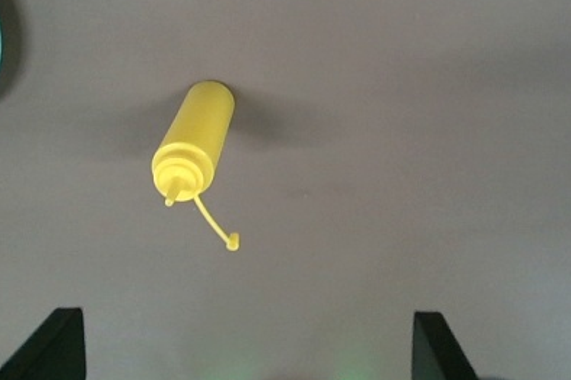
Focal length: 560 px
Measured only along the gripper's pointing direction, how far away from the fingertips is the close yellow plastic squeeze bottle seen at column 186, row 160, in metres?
0.241 metres
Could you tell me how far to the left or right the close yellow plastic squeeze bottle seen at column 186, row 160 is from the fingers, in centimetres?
6.2 centimetres left
